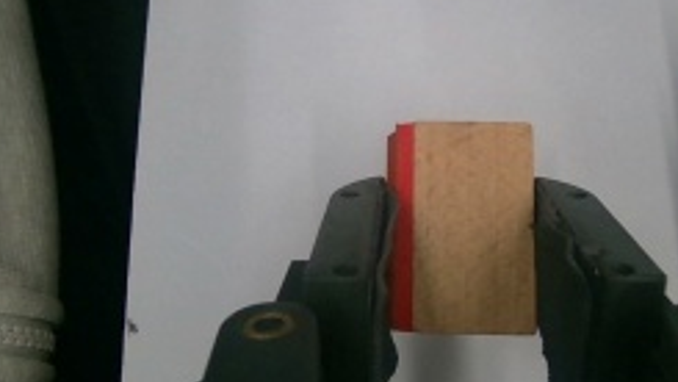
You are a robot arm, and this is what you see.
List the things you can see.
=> A wooden block with a red edge, dark gripper fingers, a white surface, and some grey-beige fabric.
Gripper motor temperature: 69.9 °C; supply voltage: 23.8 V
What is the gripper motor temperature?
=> The gripper motor temperature is 69.9 °C.
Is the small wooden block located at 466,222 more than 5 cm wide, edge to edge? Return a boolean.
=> False
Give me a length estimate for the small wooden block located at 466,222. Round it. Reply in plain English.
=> close to 3 cm
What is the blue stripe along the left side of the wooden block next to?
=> The stripe is red, not blue.
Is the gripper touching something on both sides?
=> Yes, its two fingers are on either side of a wooden block.
